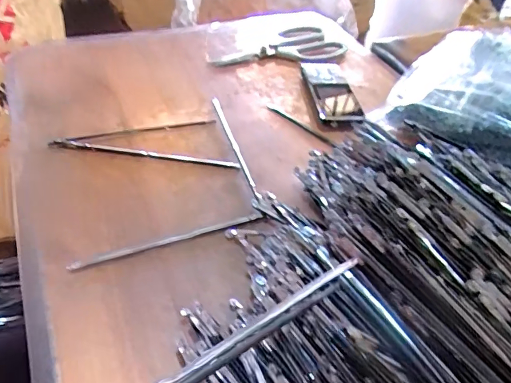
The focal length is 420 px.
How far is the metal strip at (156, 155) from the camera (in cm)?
41.5
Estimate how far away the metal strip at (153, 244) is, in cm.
34.4
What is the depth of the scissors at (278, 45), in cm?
58.1
